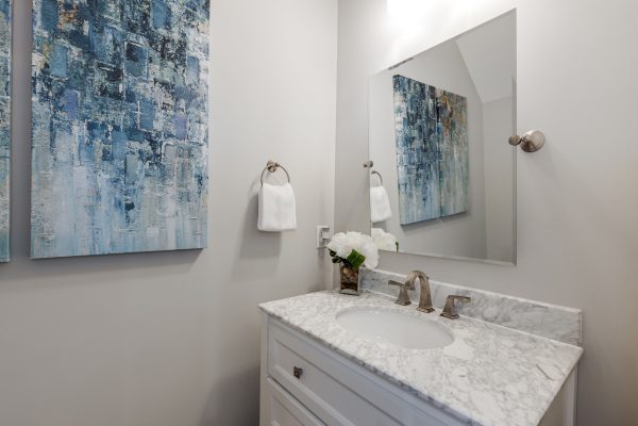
width (the white hand towel located at [276, 208]): 0.17 meters
deeper of the white hand towel located at [276, 208] and the marble backsplash: the white hand towel
